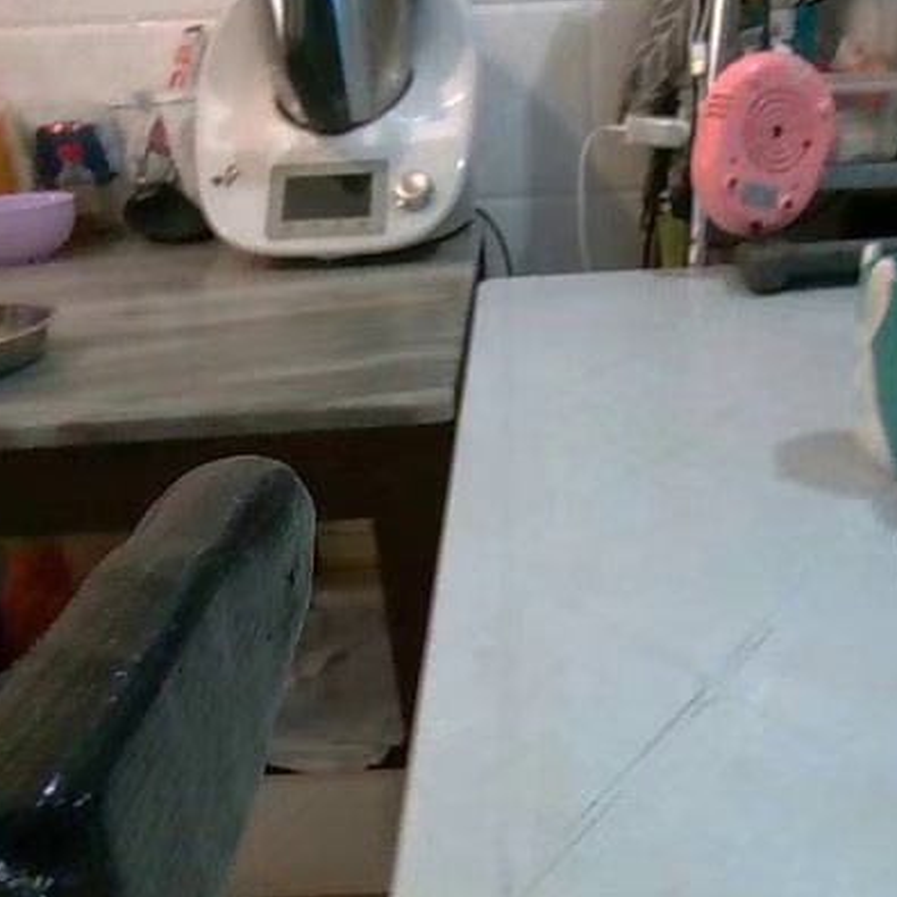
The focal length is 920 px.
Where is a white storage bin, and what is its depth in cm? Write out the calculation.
Position in the image: (870, 101)
Edge pixels: (870, 73), (870, 157)
Size in the image = 157 - 73 = 84 px
Actual size ≈ 7.5 cm
Distance from the camera = focal length * actual size / size in the image = 920 * 7.5 / 84 = 82.1 cm
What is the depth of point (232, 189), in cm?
93.0
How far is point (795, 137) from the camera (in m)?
0.805
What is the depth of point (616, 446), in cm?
48.9
